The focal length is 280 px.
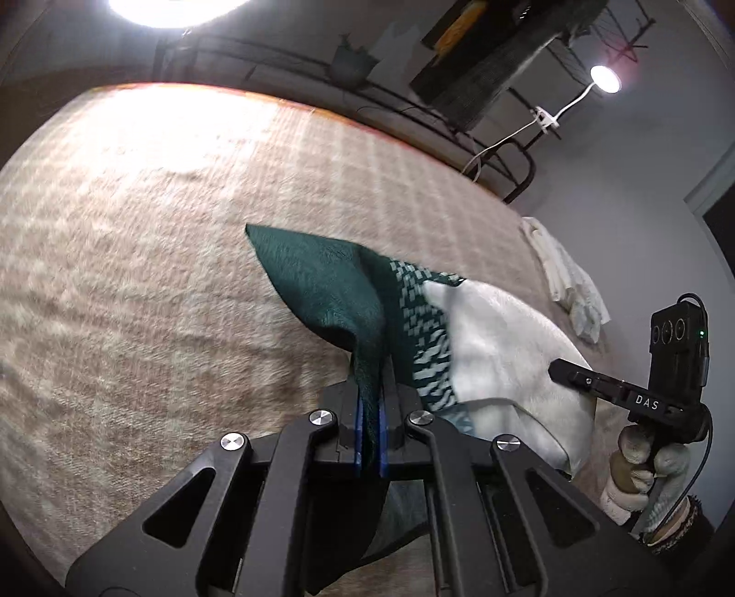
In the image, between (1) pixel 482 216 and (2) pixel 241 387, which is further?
(1) pixel 482 216

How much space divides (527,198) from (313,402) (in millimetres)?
1721

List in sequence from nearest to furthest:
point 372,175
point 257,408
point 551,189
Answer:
point 257,408 → point 372,175 → point 551,189

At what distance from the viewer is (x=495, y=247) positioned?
1.205 ft

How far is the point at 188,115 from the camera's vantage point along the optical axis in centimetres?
23.0

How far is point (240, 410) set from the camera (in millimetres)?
135

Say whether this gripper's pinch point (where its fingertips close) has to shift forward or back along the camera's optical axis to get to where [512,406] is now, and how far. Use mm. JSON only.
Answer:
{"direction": "forward", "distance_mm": 53}

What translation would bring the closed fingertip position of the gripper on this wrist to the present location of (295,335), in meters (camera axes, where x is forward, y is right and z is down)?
(0.043, -0.046, -0.007)

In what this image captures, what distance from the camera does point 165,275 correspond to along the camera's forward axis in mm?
150

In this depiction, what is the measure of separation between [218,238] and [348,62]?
848 millimetres

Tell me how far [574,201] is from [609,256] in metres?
0.367

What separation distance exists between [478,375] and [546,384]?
72 mm

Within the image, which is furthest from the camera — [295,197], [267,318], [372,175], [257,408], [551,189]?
[551,189]

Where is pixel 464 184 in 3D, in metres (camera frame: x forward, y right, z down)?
(0.436, 0.161, -0.179)

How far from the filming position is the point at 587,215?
42.12 inches

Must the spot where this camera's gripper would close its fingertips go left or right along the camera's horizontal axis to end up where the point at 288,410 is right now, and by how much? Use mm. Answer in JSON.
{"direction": "left", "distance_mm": 46}

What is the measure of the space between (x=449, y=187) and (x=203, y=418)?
0.412m

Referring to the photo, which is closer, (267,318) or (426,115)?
(267,318)

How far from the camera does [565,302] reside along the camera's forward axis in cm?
40.8

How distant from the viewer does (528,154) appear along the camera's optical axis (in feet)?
3.374

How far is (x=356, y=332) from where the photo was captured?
11.8cm

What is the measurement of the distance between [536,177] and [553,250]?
1299 mm

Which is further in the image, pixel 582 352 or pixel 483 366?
pixel 582 352

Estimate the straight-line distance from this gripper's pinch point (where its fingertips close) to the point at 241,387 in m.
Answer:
0.075

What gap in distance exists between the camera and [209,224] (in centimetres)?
18.3

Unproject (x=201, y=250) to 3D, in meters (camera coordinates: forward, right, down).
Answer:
(0.171, -0.116, -0.028)

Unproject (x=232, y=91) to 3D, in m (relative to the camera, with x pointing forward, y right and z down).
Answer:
(0.293, -0.193, -0.283)
